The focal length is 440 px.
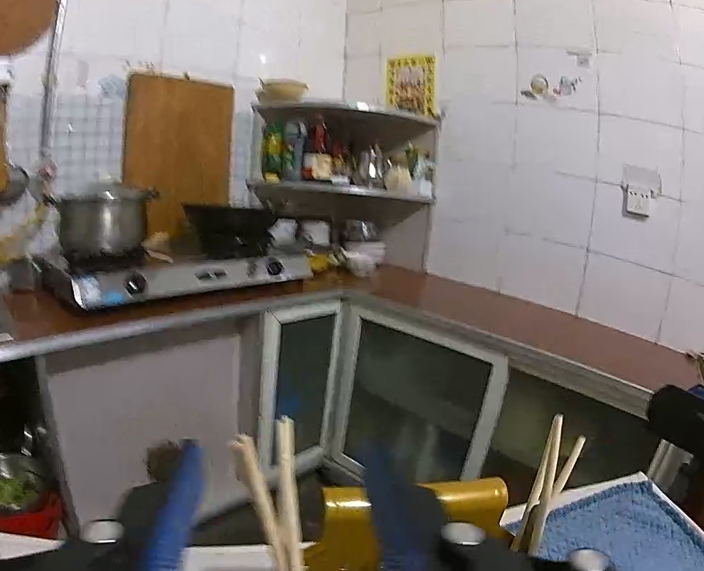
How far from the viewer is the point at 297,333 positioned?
1232mm

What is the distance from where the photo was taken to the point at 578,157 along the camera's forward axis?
1370 millimetres

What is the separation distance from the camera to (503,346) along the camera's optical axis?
1037 millimetres

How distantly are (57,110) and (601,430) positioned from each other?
173.7cm

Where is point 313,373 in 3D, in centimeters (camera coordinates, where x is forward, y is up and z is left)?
(133.7, -27.0, 11.6)

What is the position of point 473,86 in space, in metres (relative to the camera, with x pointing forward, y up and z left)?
(1.583, 0.796, -0.502)

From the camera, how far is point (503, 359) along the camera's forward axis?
103.5 cm

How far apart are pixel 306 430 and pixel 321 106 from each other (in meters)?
1.15

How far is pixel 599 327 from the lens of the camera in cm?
132.2

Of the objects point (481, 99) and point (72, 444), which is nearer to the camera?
point (72, 444)

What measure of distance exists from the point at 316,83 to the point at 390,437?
151.8 centimetres

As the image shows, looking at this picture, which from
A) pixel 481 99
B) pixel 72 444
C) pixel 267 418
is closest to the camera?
pixel 72 444

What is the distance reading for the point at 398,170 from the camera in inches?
64.44

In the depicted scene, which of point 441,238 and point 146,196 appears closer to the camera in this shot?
point 146,196

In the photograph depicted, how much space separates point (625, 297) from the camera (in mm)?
1309

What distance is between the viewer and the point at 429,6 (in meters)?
1.63

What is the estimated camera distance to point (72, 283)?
2.571 ft

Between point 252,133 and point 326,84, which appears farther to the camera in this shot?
point 326,84

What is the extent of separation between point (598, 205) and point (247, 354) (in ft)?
4.13

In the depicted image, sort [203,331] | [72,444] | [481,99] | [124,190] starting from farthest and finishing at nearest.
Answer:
[481,99], [203,331], [124,190], [72,444]

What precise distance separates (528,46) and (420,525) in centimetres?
178.4

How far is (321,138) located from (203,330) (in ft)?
2.96

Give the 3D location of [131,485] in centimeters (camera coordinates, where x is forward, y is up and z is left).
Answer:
(94.3, -51.0, 55.8)
